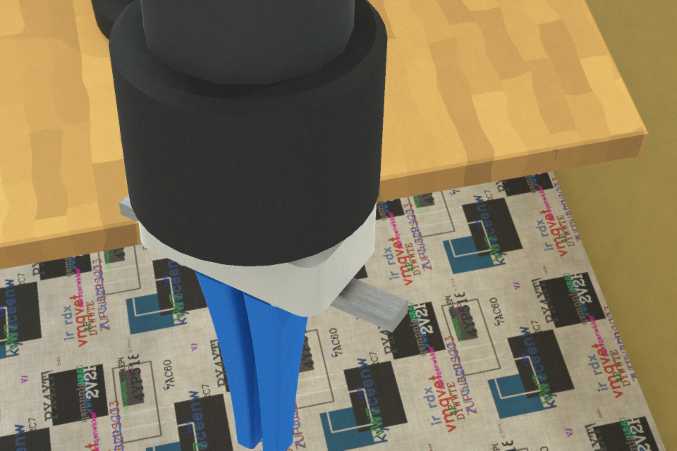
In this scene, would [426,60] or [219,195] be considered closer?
[219,195]

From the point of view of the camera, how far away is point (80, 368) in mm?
1763

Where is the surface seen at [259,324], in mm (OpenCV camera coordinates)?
(-25, 31, 370)

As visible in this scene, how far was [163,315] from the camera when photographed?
71.47 inches

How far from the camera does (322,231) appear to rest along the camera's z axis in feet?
1.052

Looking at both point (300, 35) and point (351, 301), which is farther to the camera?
point (351, 301)

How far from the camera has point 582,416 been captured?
1718 mm

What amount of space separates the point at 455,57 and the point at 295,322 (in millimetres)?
550

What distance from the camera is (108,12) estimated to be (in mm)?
876

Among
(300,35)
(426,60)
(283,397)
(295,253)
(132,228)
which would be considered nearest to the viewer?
(300,35)

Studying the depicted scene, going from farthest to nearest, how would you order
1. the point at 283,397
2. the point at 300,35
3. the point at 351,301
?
1. the point at 283,397
2. the point at 351,301
3. the point at 300,35

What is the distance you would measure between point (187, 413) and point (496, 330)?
485mm

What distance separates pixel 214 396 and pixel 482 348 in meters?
0.411

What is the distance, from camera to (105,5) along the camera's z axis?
87.8 centimetres

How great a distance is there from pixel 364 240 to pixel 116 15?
0.573 meters

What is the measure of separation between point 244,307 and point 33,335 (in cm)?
148.9

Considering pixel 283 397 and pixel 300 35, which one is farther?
pixel 283 397

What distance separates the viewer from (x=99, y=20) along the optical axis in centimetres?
89.1

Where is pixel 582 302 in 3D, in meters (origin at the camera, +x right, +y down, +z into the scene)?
(0.380, 0.121, 1.828)

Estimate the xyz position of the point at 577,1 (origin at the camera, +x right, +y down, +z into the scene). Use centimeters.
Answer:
(18.9, -17.8, 92.9)

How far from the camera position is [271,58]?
0.288 metres

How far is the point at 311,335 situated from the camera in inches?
70.65

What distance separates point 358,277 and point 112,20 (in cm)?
102.7
